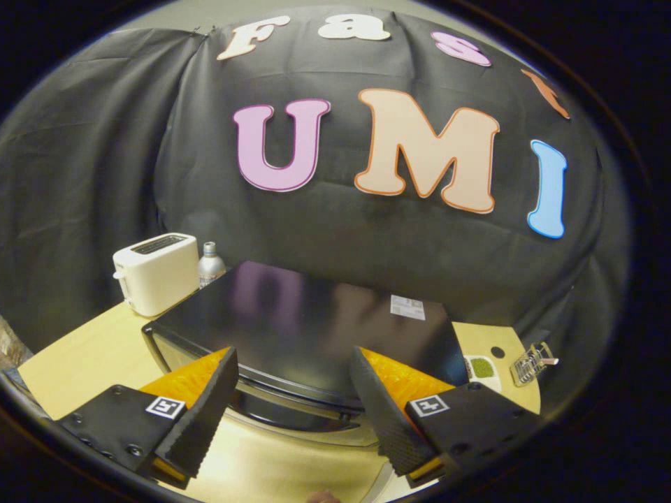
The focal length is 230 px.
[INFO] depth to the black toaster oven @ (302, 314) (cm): 23.9
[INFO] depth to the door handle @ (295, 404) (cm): 13.5
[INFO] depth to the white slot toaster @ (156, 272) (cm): 37.7
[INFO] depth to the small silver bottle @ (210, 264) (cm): 40.9
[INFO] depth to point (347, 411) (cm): 13.2
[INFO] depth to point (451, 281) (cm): 56.8
